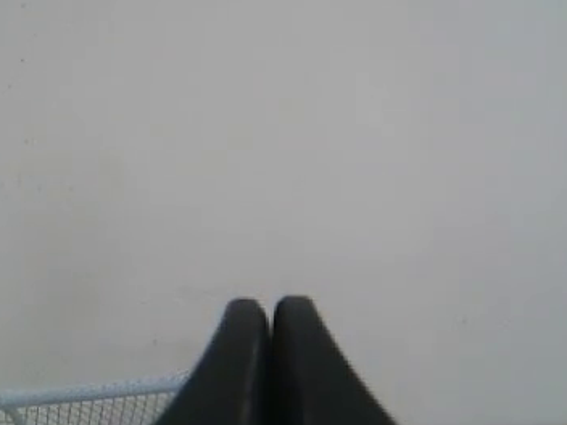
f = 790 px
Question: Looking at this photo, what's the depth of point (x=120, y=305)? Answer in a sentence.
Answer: From the lens, point (x=120, y=305) is about 780 mm away.

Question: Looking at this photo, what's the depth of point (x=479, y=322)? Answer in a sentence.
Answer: From the lens, point (x=479, y=322) is about 704 mm away.

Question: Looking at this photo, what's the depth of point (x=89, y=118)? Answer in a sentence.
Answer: From the lens, point (x=89, y=118) is about 731 mm away.

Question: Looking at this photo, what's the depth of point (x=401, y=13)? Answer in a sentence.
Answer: From the lens, point (x=401, y=13) is about 645 mm away.

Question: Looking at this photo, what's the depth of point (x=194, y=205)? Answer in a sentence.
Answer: From the lens, point (x=194, y=205) is about 733 mm away.

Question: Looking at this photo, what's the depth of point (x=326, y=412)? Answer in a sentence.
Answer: From the lens, point (x=326, y=412) is about 86 mm away.

